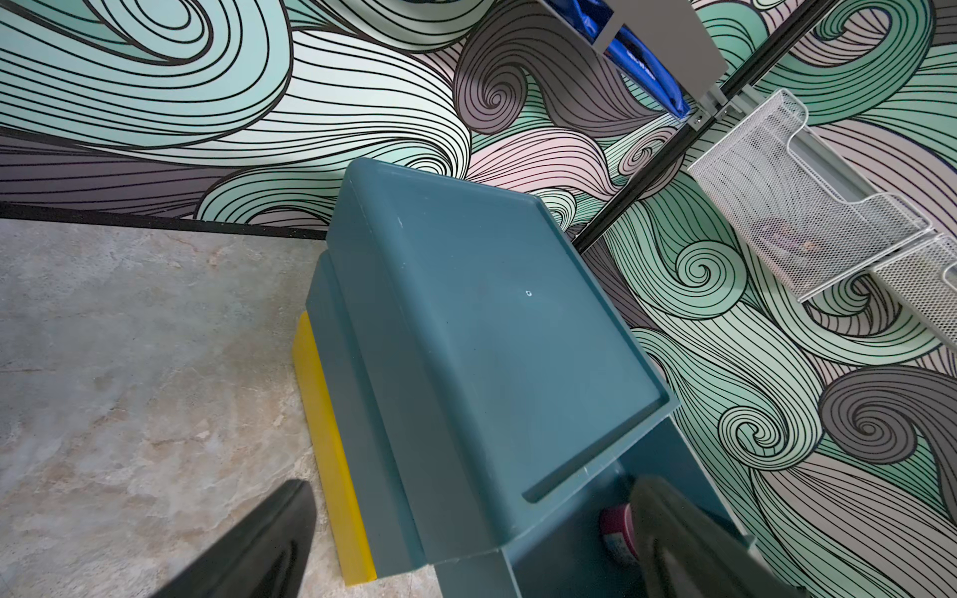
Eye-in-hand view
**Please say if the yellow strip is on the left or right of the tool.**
left

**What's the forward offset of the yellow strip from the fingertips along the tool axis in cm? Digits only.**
7.5

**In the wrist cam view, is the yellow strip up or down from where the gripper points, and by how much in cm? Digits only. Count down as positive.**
18.5

